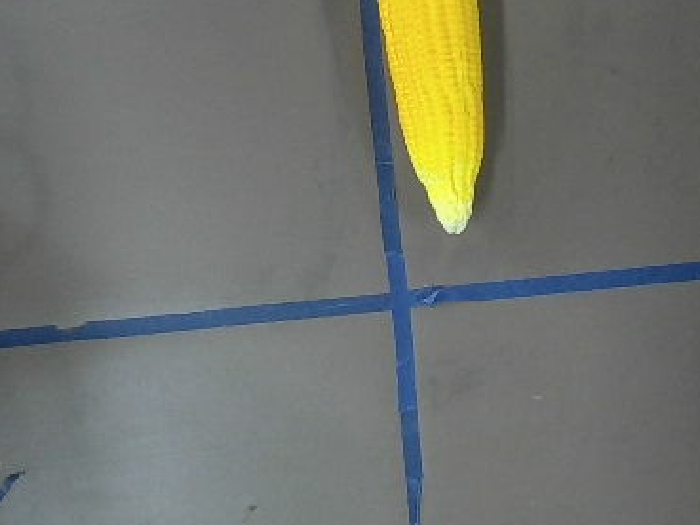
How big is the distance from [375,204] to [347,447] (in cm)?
13.7

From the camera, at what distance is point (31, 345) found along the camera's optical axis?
503 millimetres

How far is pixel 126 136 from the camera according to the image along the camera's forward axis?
0.491m

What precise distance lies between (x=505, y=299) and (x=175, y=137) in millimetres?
200

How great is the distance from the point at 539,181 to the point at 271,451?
21.2cm

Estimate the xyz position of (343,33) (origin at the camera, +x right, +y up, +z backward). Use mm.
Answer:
(-3, 124, -480)

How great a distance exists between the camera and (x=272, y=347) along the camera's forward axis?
19.49 inches

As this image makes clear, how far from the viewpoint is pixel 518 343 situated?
0.487 metres

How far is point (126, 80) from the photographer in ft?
1.602

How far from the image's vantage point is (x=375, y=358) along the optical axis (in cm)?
49.2

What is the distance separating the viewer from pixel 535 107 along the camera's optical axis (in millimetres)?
476

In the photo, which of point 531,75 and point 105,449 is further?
point 105,449

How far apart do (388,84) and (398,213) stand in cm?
7.0

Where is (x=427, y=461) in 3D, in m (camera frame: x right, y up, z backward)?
(0.043, -0.112, -0.495)

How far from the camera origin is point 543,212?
0.480 meters

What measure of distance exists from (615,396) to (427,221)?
0.144 meters

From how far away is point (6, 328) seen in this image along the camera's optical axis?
19.80 inches

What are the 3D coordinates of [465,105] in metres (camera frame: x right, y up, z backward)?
(0.058, 0.079, -0.441)

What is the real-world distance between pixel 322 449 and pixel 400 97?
19.9 cm
